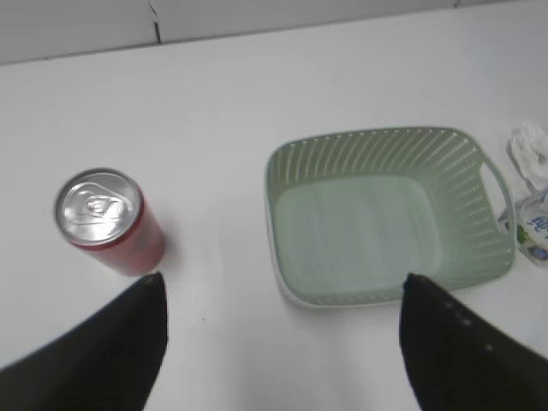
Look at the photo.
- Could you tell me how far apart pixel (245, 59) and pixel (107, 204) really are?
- Around 27.0 centimetres, point to point.
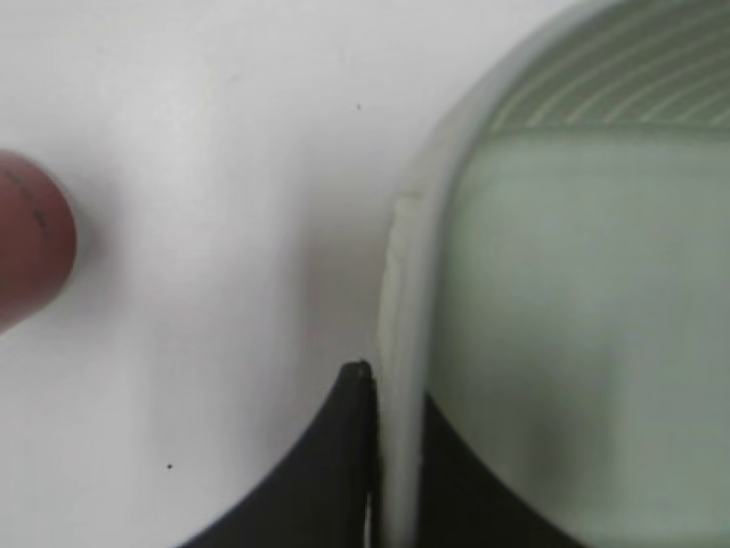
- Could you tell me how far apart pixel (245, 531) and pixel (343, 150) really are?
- Around 14.5 centimetres, point to point.
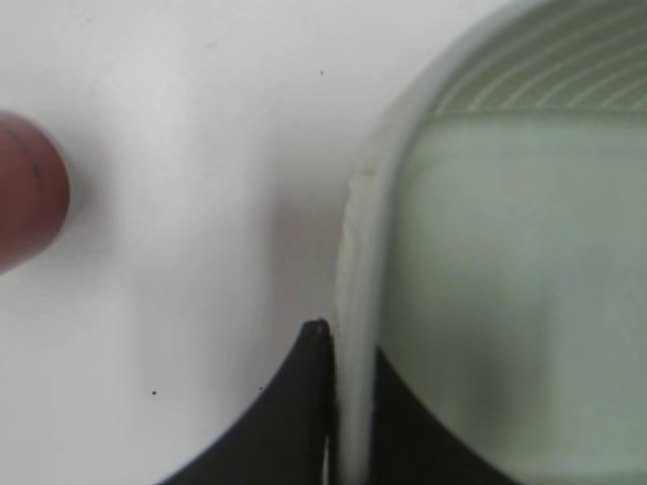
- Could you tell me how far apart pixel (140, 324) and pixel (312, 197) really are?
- Around 8.5 centimetres, point to point.
